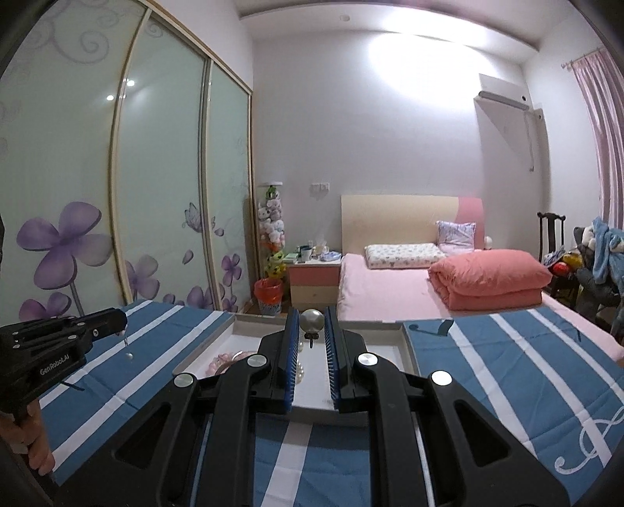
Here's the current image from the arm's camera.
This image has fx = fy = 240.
Depth check: is the drop pearl at (129,356) in front of the round pearl earring at (313,322) from the camera's point of view?
=> no
Looking at this photo, what's the depth of point (280,281)?
=> 7.2 feet
At what distance from the camera does point (323,184) appear?
=> 7.4 feet
Find the depth of the tray at (406,343).
=> 1.1 feet
How far is point (367,140) from me, looking through this camera?
=> 6.9 feet
what's the real distance the round pearl earring at (313,322) to the drop pearl at (129,356)
=> 1.4 feet
